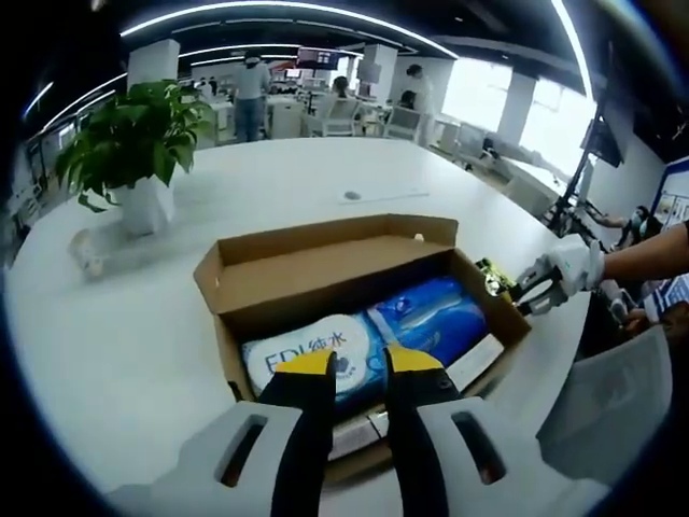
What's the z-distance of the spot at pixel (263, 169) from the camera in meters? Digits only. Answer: 0.605
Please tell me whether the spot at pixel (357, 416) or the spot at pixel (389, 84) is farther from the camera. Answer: spot at pixel (389, 84)
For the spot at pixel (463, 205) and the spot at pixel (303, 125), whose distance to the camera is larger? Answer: spot at pixel (303, 125)
